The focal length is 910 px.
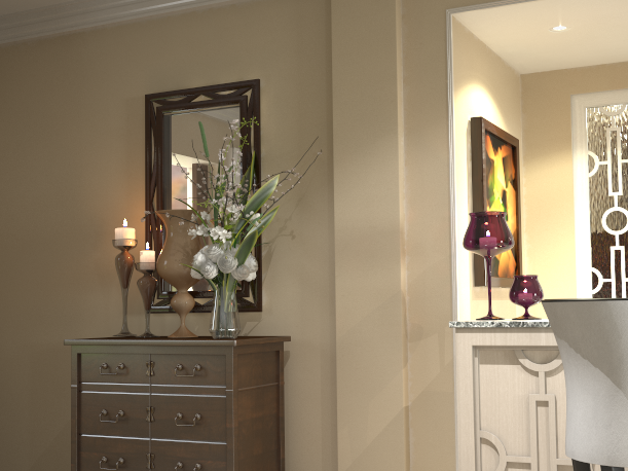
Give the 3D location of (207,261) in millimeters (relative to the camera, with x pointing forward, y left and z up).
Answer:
(3491, 407, -100)

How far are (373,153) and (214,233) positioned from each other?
70 centimetres

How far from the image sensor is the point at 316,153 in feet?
12.4

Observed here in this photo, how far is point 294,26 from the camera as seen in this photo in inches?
153

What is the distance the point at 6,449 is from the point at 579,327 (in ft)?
10.6

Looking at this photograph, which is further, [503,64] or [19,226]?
[19,226]

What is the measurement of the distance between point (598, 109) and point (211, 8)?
189cm

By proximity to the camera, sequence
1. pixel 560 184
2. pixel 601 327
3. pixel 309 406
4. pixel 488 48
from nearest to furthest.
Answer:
pixel 601 327, pixel 309 406, pixel 488 48, pixel 560 184

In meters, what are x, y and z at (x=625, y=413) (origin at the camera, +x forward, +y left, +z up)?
(2.17, -0.75, -0.43)

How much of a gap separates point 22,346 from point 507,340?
8.44ft

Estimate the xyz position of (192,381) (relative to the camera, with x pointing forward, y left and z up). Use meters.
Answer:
(3.48, 0.46, -0.55)

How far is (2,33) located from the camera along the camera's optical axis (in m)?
4.62

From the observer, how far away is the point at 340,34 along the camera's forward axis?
3711 millimetres

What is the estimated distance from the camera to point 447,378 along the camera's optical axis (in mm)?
3470

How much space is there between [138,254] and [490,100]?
174cm

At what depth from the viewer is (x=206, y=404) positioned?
3441mm

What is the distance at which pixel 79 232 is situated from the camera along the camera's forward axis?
171 inches

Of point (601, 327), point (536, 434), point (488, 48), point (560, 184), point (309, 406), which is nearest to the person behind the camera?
point (601, 327)

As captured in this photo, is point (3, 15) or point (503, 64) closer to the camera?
point (503, 64)

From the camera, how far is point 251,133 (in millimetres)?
3946

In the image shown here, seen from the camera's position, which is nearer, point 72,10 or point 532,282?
point 532,282

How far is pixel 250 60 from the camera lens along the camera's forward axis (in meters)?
3.97

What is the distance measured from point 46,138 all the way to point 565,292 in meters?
2.62
